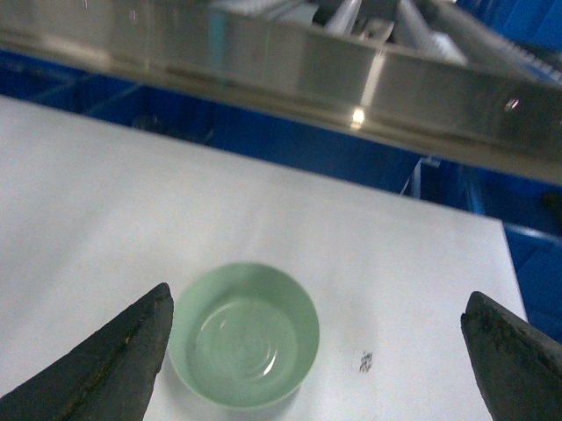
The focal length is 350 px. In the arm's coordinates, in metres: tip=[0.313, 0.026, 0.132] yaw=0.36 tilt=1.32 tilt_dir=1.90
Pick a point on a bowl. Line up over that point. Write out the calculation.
Bowl: at (243, 334)
Going straight down, the gripper lands: below the image
Offset right in the image ~ -0.024 m
Offset up in the image ~ 0.093 m
Image right, in the arm's axes = (cos(yaw), sin(yaw)) = (cos(0.36), sin(0.36)) = (0.936, 0.352)
Image up, in the arm's axes = (-sin(yaw), cos(yaw)) = (-0.352, 0.936)
Move = offset right * image right + offset up * image up = -0.024 * (0.936, 0.352) + 0.093 * (-0.352, 0.936) = (-0.055, 0.079) m
Goal = tip + move = (0.313, 0.026) + (-0.055, 0.079) = (0.258, 0.105) m
Distance to move = sqrt((-0.055)**2 + 0.079**2) = 0.096 m
Lined up before moving (within 0.02 m)? 0.096 >= 0.02, so no
